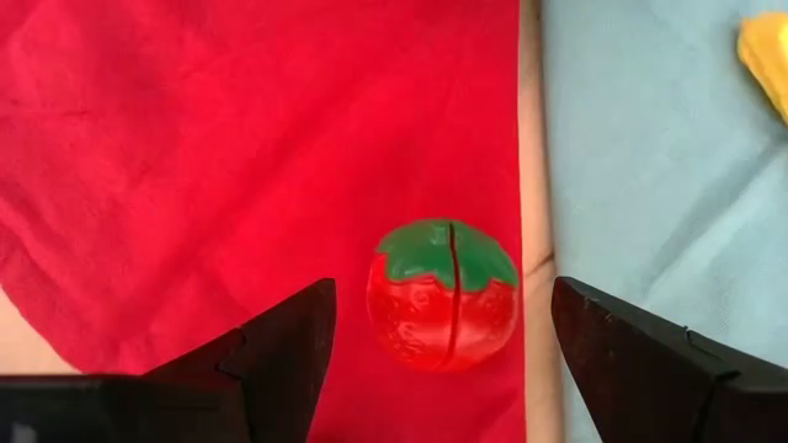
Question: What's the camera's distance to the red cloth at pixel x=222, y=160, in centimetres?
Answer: Its depth is about 14.1 cm.

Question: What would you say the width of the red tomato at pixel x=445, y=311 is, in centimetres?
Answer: Approximately 4.2 cm.

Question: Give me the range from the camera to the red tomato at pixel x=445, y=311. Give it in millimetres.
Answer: It's 102 mm away.

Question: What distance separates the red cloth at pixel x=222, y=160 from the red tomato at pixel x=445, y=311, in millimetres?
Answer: That's roughly 96 mm.

